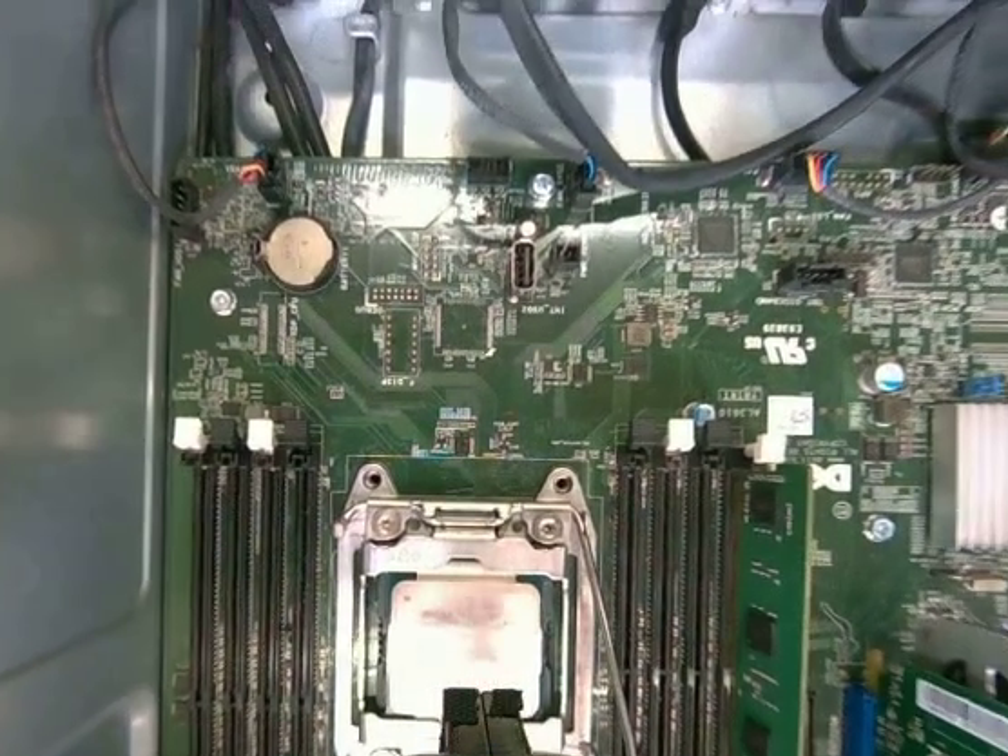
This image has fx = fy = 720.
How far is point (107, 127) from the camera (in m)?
0.18
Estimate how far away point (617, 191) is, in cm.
21.2
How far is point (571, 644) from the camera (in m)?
0.21
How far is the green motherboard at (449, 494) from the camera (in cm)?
21.2
